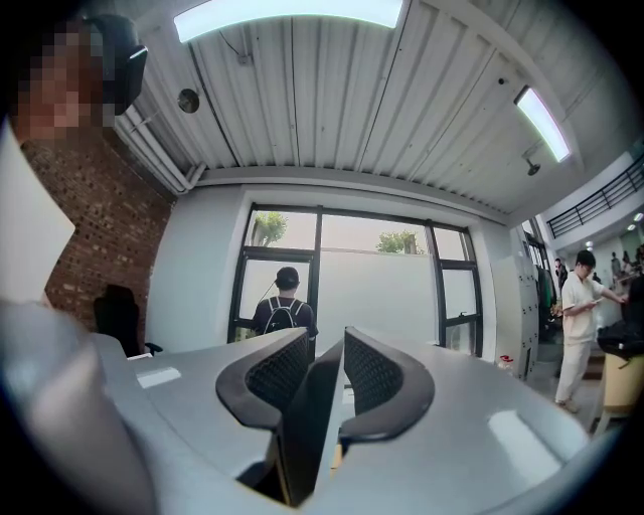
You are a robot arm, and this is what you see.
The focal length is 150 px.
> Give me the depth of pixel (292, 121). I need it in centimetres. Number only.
116.2
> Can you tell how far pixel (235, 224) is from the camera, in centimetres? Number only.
158.7
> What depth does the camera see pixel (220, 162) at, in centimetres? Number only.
159.2
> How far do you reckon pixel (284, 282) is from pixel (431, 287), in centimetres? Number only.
194.3
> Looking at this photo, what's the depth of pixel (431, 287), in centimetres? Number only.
184.2
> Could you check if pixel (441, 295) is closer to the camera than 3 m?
yes
